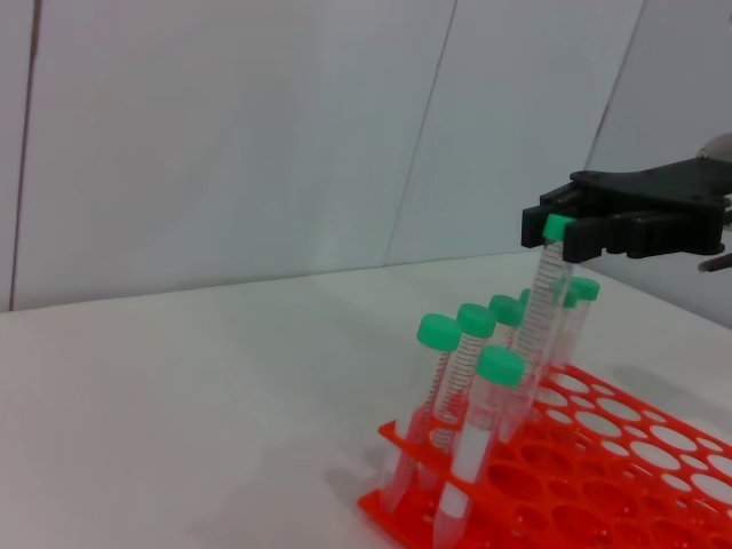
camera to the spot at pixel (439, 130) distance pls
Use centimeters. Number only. 73.6
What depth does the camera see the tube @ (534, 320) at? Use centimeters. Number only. 37.9
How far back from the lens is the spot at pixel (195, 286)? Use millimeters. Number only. 601
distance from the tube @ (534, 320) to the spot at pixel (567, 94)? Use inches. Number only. 22.9
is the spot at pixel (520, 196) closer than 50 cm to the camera no
